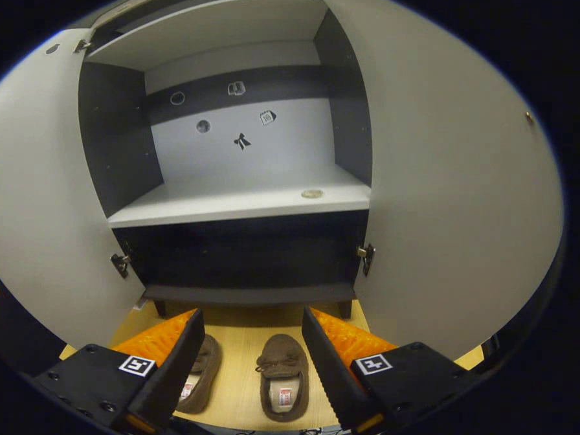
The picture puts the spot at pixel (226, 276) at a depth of 40 cm.
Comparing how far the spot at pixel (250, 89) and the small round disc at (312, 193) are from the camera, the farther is the spot at pixel (250, 89).
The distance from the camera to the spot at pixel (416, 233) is 19 cm.
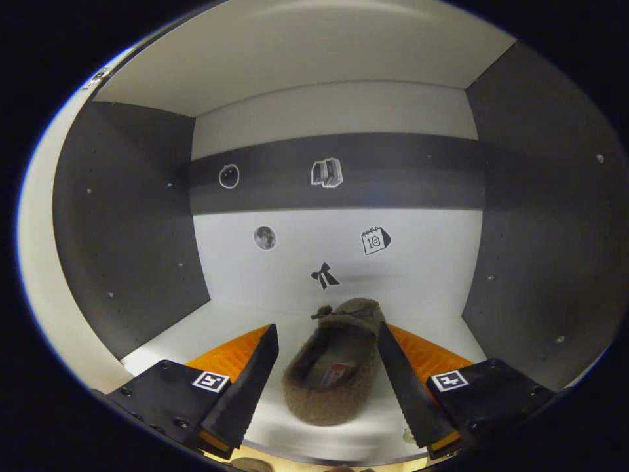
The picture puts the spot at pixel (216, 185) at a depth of 32 cm.
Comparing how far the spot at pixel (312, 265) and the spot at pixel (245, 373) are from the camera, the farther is the spot at pixel (312, 265).
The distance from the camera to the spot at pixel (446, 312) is 26 cm.
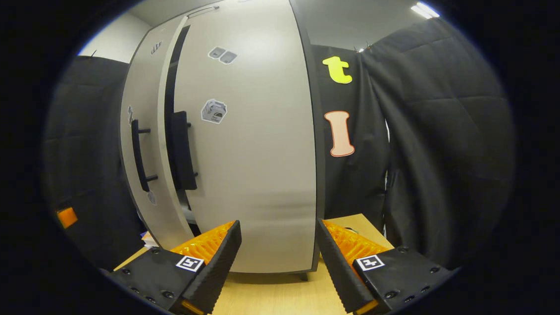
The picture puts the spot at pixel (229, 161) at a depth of 24 cm.
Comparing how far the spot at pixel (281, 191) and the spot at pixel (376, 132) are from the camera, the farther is the spot at pixel (376, 132).
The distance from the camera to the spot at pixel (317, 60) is 88 cm.
